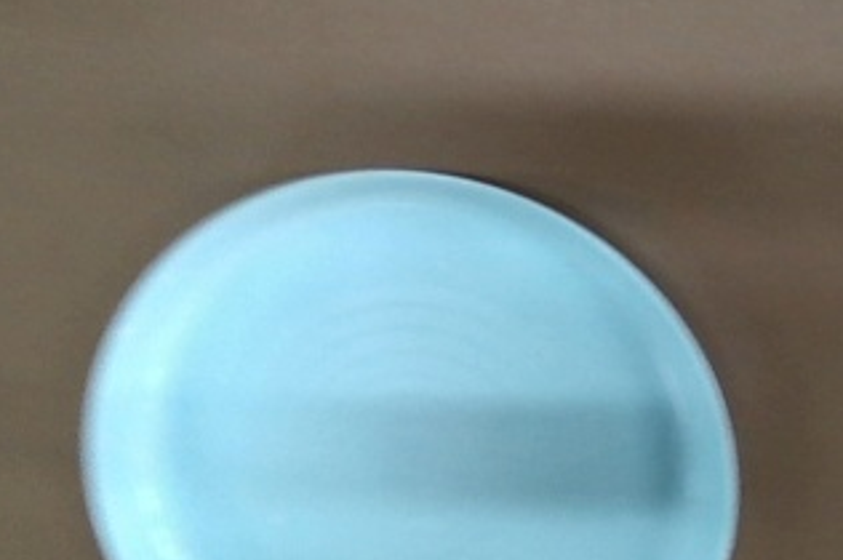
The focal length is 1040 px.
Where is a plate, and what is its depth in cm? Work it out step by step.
Pixel: (412, 449)
Edge pixels: (84, 468), (734, 468)
Size in the image = 734 − 84 = 650 px
Actual size ≈ 19.0 cm
Depth = focal length × actual size / size in the image = 1040 × 19.0 / 650 = 30.4 cm
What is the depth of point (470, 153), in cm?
27.6
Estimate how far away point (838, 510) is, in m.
0.293
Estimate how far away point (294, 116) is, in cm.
27.7
